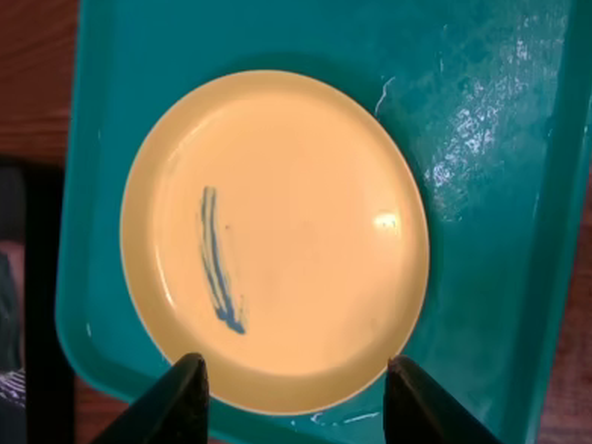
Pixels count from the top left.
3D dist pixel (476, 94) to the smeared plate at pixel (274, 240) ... 13.1 cm
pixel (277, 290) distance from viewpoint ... 28.4 cm
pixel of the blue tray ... (503, 97)
